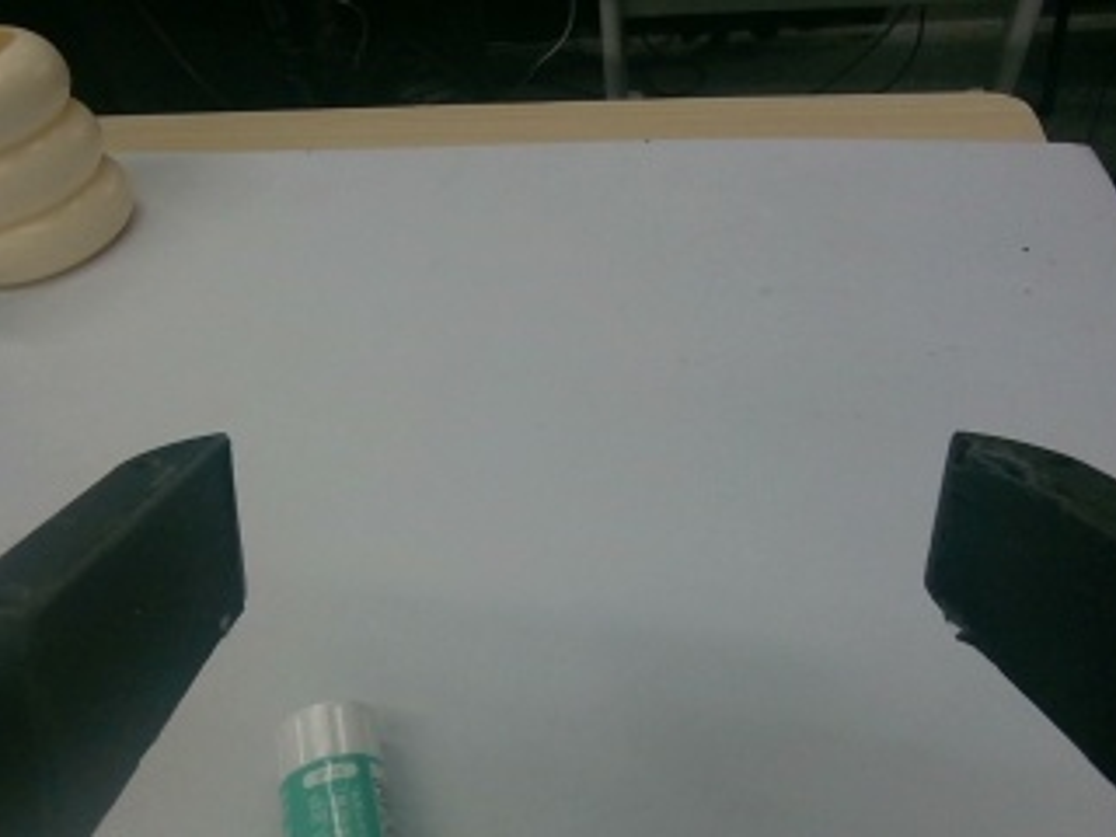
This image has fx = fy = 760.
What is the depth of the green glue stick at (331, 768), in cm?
18.1
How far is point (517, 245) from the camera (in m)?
0.35
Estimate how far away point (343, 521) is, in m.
0.25
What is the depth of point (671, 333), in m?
0.29
